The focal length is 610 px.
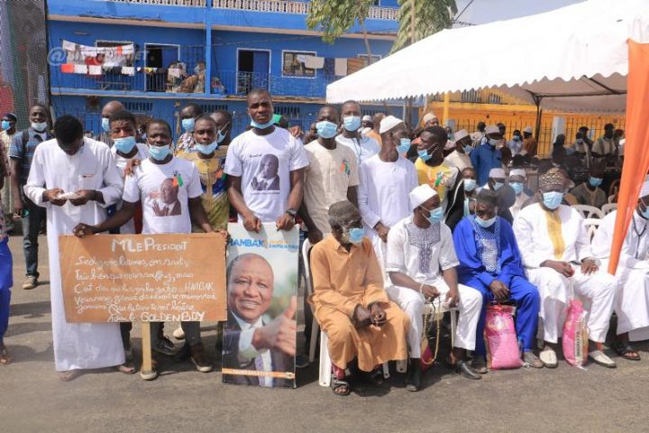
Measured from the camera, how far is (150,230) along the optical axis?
14.9 feet

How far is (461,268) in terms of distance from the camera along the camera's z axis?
5184mm

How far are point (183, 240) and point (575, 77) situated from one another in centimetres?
395

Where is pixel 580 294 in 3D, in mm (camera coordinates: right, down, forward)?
(2269, 690, 5410)

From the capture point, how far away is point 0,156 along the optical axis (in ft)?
16.9

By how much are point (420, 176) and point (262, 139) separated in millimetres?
1841

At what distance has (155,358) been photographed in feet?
15.9

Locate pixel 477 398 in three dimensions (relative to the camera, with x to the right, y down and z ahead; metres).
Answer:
(1.09, 1.29, 4.35)

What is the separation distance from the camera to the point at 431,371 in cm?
485

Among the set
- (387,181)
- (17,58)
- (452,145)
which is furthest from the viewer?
(17,58)

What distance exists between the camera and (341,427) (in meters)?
3.85

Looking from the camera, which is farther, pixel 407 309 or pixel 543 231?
pixel 543 231

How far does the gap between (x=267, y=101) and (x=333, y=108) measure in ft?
3.36

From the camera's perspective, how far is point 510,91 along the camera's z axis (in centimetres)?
1191

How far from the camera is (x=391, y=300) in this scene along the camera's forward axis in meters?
4.77

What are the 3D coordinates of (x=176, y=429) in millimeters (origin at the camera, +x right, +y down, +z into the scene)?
(-905, 1301, 3732)

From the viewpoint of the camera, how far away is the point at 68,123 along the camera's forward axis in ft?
14.2

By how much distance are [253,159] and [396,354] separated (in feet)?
5.83

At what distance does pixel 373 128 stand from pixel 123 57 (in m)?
19.6

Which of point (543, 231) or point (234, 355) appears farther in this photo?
point (543, 231)

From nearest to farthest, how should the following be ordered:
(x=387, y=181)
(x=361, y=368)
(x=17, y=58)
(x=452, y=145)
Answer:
(x=361, y=368) → (x=387, y=181) → (x=452, y=145) → (x=17, y=58)

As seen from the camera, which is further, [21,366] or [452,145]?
[452,145]

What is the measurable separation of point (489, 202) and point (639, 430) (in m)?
1.99
